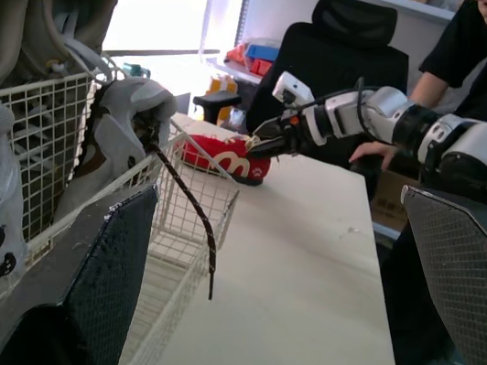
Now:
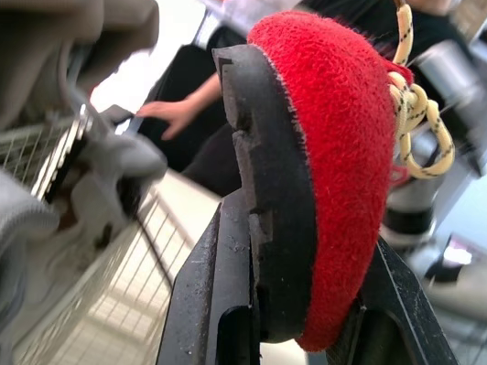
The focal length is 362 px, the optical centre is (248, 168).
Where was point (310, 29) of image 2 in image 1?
moved
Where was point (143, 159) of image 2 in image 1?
[151, 96]
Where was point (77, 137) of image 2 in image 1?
[95, 89]
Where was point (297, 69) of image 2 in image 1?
moved
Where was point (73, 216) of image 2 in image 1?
[99, 154]
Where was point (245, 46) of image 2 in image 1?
moved
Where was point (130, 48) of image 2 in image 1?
out of view
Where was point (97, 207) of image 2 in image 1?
[117, 143]
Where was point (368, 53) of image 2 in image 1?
moved
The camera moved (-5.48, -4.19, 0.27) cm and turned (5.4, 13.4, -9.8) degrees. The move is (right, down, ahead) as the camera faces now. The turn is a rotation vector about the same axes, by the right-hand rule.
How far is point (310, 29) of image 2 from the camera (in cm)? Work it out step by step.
Same point in image 1: it moved, so can't triangulate
Depth: about 6.2 cm
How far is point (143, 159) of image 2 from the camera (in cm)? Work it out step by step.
Same point in image 1: (151, 96)
Lens distortion: small
Corrected for the turn = (151, 96) rotated by (-5.4, -13.4, 9.8) degrees = (68, 102)
Shift in x = 68 - 143 = -75 px
Pixels from centre = 68 - 248 = -180 px
Depth = (focal length * move right - pixels from centre * move ahead) / shift = (362 * (-5.48) - (-180) * 0.27) / (-75) = (-1983.76 - (-48.6)) / (-75) = -1935.16 / (-75) = 25.8 cm
